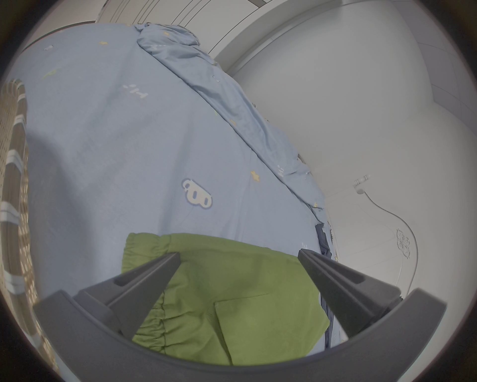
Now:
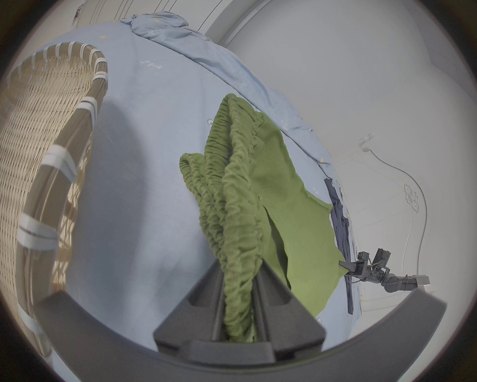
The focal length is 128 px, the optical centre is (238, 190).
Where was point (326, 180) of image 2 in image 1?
[317, 225]
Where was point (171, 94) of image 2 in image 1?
[142, 141]
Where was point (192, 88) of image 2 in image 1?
[174, 130]
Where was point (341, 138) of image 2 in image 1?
[337, 177]
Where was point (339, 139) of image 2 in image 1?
[335, 178]
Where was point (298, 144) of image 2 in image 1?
[292, 190]
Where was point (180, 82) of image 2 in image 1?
[162, 120]
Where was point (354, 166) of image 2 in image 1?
[347, 208]
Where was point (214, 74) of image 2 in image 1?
[211, 107]
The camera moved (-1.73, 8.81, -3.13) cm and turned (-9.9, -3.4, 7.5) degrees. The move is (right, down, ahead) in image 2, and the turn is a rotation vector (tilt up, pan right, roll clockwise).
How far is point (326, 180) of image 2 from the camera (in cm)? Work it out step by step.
In image 1: (317, 225)
Lens distortion: too large to triangulate
Estimated depth ≈ 66.0 cm
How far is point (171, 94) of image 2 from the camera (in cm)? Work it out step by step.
In image 1: (142, 141)
Lens distortion: too large to triangulate
Estimated depth ≈ 16.8 cm
